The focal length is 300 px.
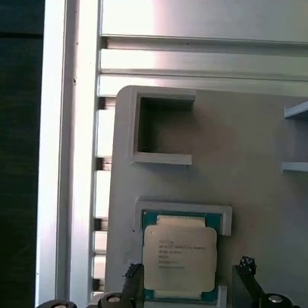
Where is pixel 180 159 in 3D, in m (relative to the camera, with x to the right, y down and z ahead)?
(0.014, 0.002, 0.151)

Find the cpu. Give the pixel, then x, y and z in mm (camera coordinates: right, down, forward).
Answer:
[180,259], at (15, 61, 174)

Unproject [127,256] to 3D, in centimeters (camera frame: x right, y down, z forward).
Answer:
(-1.6, 6.5, 19.0)

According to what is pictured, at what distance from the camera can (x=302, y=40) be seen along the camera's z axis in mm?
193

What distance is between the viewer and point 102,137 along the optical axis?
0.654ft

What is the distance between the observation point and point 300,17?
0.192m

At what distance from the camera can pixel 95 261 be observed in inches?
7.86

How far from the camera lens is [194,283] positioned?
0.571 feet

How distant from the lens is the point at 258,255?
187 millimetres

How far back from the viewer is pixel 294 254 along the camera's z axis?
18.6cm

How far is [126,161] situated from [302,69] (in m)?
0.131

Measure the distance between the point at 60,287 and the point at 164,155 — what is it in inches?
4.75

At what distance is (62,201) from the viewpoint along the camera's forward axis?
202mm

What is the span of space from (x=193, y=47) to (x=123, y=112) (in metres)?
0.064

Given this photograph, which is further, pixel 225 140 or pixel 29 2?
pixel 29 2

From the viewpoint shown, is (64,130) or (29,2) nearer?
(64,130)

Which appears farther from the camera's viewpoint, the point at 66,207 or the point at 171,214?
the point at 66,207

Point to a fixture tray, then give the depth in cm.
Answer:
(269,196), 18.7 cm
